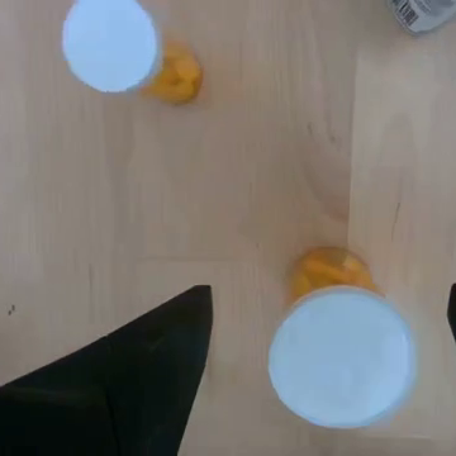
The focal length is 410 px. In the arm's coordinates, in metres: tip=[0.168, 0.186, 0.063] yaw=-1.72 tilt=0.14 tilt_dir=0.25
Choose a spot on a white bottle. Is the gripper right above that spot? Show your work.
White bottle: pixel (419, 23)
Where the gripper would land: (328, 293)
Offset right in the picture ~ 0.034 m
Offset up in the picture ~ 0.082 m
Picture right, in the arm's axes = (cos(yaw), sin(yaw)) = (cos(-1.72), sin(-1.72)) = (-0.149, -0.989)
Picture up, in the arm's axes = (-sin(yaw), cos(yaw)) = (0.989, -0.149)
Move = offset right * picture right + offset up * picture up = 0.034 * (-0.149, -0.989) + 0.082 * (0.989, -0.149) = (0.076, -0.046) m
Goal = tip + move = (0.168, 0.186) + (0.076, -0.046) = (0.244, 0.140) m
Length of the move = sqrt(0.076**2 + (-0.046)**2) = 0.089 m
Lined up (within 0.02 m)? 0.089 >= 0.02, so no
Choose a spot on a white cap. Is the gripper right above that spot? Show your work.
White cap: pixel (343, 346)
Where the gripper would land: (328, 293)
Offset right in the picture ~ 0.005 m
Offset up in the picture ~ -0.015 m
Picture right, in the arm's axes = (cos(yaw), sin(yaw)) = (cos(-1.72), sin(-1.72)) = (-0.149, -0.989)
Picture up, in the arm's axes = (-sin(yaw), cos(yaw)) = (0.989, -0.149)
Move = offset right * picture right + offset up * picture up = 0.005 * (-0.149, -0.989) + (-0.015) * (0.989, -0.149) = (-0.016, -0.003) m
Goal = tip + move = (0.168, 0.186) + (-0.016, -0.003) = (0.152, 0.183) m
Length of the move = sqrt((-0.016)**2 + (-0.003)**2) = 0.016 m
Lined up (within 0.02 m)? 0.016 < 0.02, so yes
